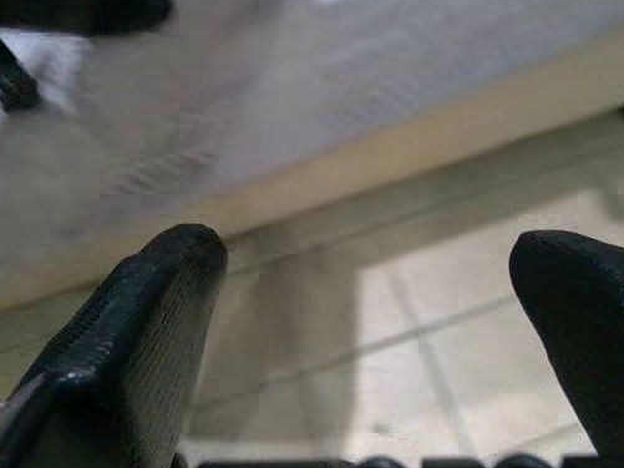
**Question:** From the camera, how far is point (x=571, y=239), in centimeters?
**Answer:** I'd say 8.8cm.

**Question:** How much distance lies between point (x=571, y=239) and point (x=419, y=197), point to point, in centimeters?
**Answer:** My estimate is 79.3cm.

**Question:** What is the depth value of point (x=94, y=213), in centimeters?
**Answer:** Roughly 51.5cm.

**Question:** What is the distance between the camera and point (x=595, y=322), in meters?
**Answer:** I'd say 0.072m.

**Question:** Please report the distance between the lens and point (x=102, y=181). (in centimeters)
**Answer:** About 48.3cm.

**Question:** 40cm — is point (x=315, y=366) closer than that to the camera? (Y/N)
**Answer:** N

